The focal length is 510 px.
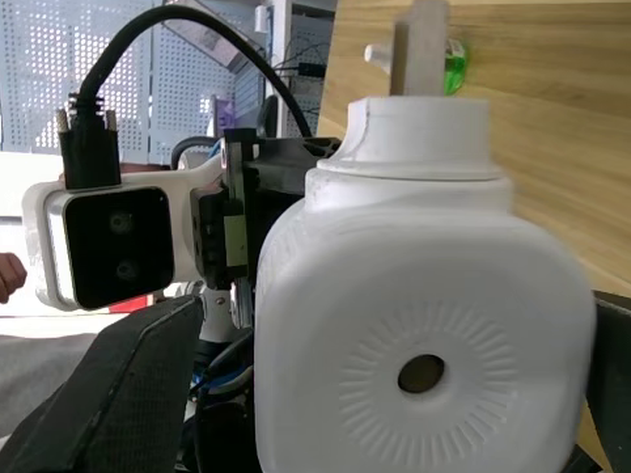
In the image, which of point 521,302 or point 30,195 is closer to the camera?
point 521,302

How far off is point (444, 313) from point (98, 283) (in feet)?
0.465

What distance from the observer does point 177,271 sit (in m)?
0.200

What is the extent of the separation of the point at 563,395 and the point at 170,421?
6.6cm

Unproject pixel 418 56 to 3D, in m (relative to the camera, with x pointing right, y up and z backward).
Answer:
(0.017, 0.030, -0.086)

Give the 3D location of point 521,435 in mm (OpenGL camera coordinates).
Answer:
(35, -34, -84)

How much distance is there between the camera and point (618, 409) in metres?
0.081

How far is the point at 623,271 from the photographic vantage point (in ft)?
0.857

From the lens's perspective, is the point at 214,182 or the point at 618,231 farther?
the point at 618,231

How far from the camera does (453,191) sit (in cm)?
7.7

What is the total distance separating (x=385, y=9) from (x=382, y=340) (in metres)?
0.522

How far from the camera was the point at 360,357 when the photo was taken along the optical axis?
7.8 centimetres

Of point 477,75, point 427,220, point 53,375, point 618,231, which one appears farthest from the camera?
point 53,375

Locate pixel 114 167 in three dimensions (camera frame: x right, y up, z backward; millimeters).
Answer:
(-72, 25, -188)

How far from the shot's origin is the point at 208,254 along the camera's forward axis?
0.188m

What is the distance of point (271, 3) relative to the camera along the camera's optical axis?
1048 mm

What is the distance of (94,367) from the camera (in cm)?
7.1

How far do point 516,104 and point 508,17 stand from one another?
65 mm

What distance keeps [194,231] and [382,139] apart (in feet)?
0.429

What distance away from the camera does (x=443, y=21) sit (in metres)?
0.085

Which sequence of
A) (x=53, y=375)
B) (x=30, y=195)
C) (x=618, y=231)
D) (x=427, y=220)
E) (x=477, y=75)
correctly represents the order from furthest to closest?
(x=53, y=375) > (x=477, y=75) > (x=618, y=231) > (x=30, y=195) > (x=427, y=220)

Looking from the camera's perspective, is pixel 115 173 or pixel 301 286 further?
pixel 115 173

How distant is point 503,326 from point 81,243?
147 mm
